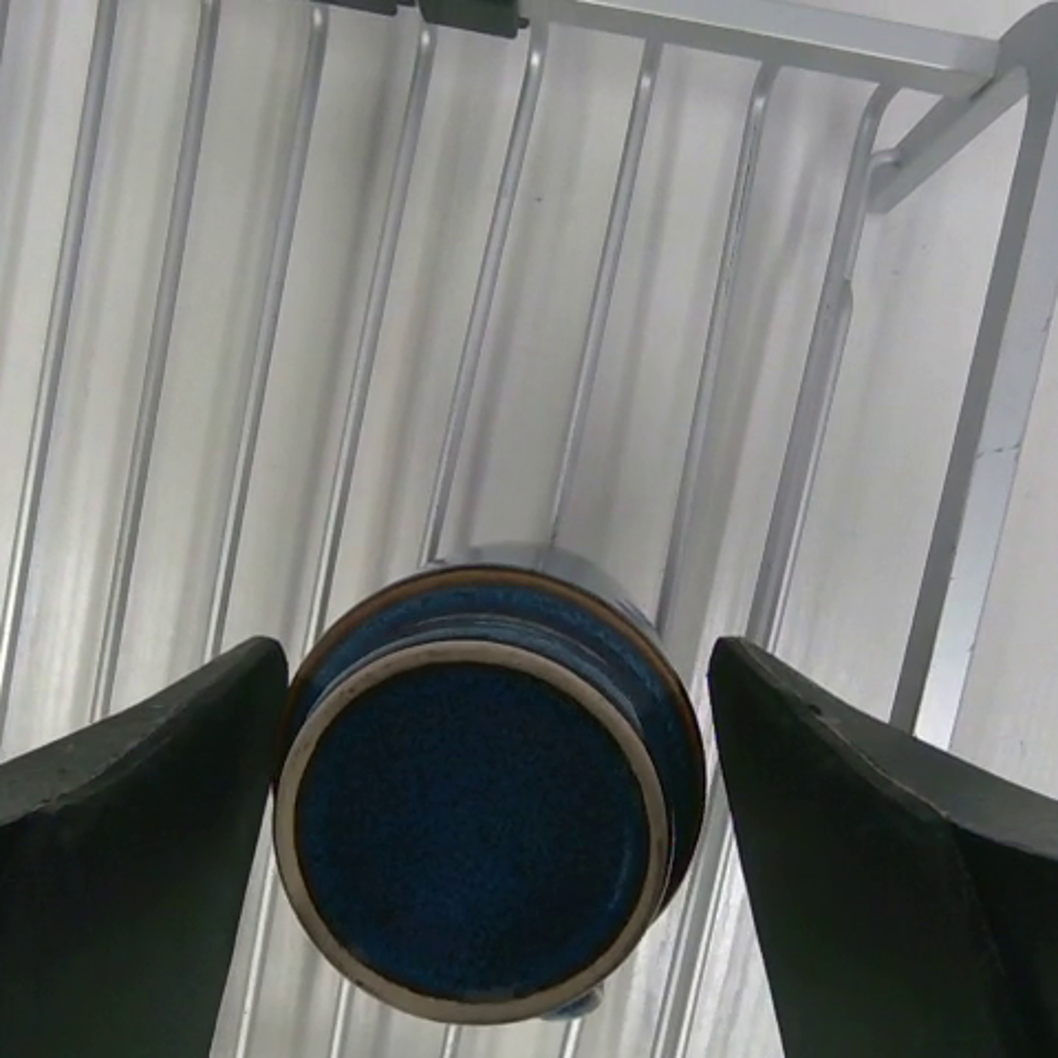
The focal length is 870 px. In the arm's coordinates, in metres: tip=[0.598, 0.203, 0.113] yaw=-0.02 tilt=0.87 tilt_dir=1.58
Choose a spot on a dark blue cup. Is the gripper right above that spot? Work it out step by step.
Dark blue cup: at (490, 810)
Spot straight below the gripper: (496, 653)
Gap right in the image ≈ 0.000 m
Gap up in the image ≈ -0.016 m
Image right, in the arm's axes = (cos(yaw), sin(yaw)) = (cos(-0.02), sin(-0.02)) = (1.000, -0.020)
Image up, in the arm's axes = (-sin(yaw), cos(yaw)) = (0.020, 1.000)
Move = gap right * image right + gap up * image up = 0.000 * (1.000, -0.020) + (-0.016) * (0.020, 1.000) = (0.000, -0.016) m
Target = tip + move = (0.598, 0.203) + (0.000, -0.016) = (0.598, 0.187) m
Distance to move = sqrt(0.000^2 + (-0.016)^2) = 0.016 m
Lined up (within 0.02 m)? 0.016 < 0.02, so yes
